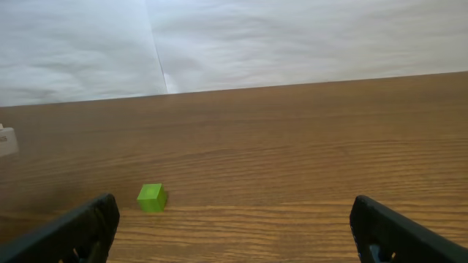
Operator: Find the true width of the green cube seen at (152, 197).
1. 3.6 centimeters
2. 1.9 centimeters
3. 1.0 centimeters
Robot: 1. 3.6 centimeters
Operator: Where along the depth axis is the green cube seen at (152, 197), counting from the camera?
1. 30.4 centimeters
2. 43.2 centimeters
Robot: 1. 30.4 centimeters
